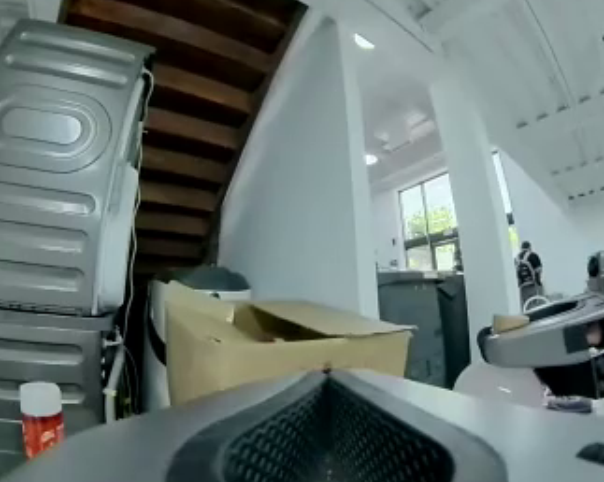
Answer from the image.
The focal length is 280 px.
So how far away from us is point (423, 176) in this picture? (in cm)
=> 453.0 cm.
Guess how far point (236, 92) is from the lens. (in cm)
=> 170.4 cm.
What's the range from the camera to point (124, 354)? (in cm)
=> 69.7 cm.
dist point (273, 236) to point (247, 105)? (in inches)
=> 35.3 in.
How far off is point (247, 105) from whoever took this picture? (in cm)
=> 174.8 cm.
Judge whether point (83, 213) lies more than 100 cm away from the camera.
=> No.
